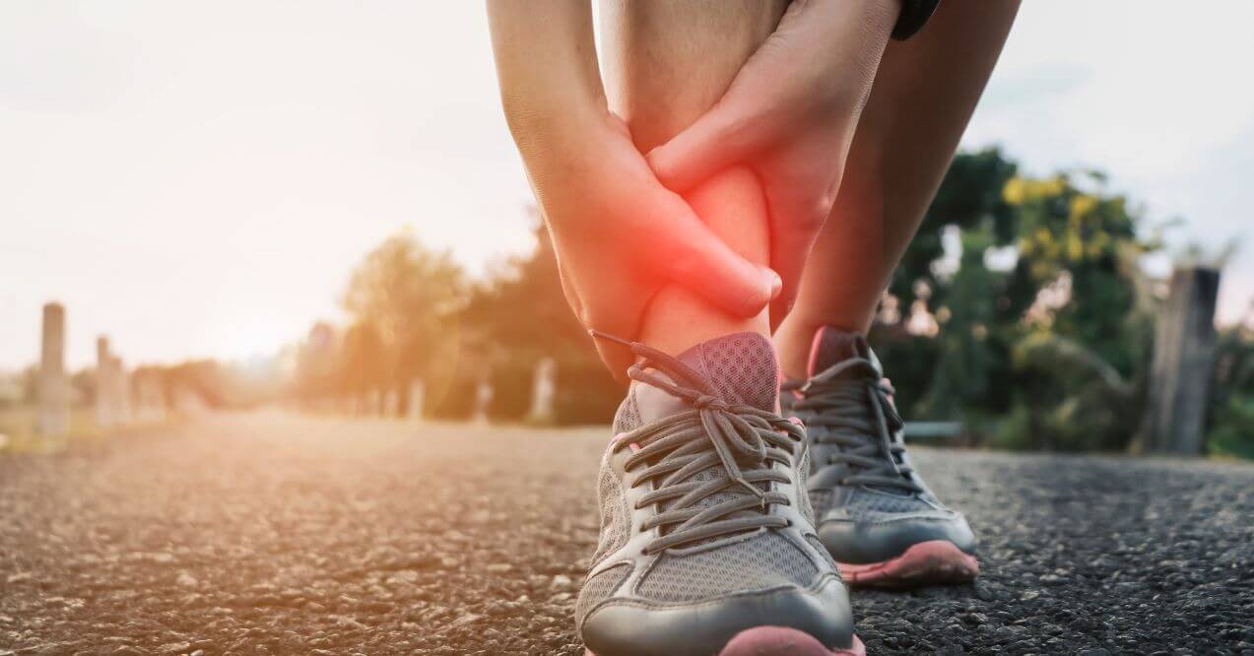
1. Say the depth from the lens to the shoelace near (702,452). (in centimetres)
56.4
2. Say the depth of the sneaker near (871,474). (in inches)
26.9
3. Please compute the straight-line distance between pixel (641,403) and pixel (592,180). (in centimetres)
11.7
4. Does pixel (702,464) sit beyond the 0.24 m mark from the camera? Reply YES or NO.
YES
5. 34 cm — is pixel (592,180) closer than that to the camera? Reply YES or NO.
NO
